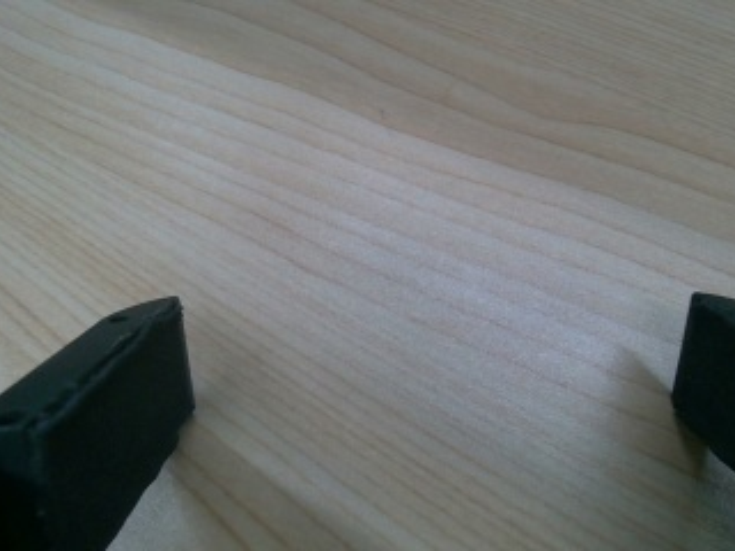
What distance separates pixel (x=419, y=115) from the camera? Roughly 128 mm.
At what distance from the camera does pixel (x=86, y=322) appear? Roughly 106 mm.
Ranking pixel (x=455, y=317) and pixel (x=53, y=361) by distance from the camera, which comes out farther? Pixel (x=455, y=317).
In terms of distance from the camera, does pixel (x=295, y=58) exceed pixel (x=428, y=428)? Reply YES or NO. YES.
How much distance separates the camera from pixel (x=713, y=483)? Roughly 88 mm.
